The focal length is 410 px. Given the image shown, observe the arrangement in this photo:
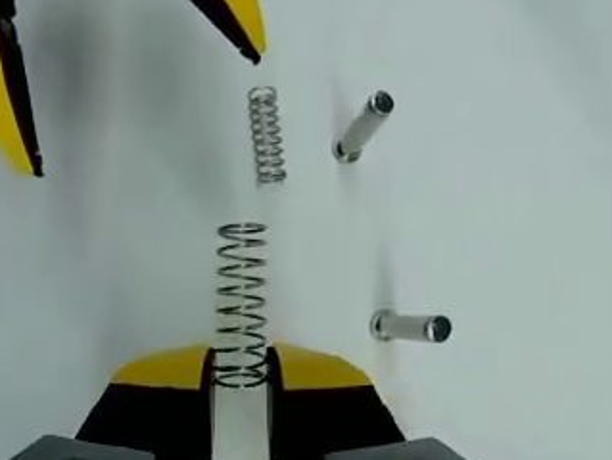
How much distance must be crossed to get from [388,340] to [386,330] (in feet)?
0.05

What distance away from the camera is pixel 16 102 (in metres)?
0.09

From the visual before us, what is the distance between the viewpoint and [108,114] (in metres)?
0.20

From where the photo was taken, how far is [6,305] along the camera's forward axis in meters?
0.17

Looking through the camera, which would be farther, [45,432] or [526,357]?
[526,357]

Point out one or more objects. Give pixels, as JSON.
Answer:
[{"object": "held spring", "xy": [240, 284]}]

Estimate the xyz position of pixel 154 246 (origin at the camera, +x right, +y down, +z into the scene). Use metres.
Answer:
(-0.075, 0.009, 0.194)

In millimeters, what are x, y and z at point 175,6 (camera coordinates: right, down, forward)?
(-81, -144, 223)

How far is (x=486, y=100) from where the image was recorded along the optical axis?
0.26 metres

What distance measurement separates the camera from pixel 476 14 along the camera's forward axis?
0.914 ft

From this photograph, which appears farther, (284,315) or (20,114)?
(284,315)

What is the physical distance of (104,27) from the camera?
0.21 metres

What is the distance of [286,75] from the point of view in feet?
0.75

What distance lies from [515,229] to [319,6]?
197 millimetres

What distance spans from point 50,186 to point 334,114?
6.57 inches

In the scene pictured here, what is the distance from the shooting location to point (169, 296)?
0.19m

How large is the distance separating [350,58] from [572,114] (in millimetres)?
206

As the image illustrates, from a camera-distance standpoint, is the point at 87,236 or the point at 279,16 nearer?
the point at 87,236
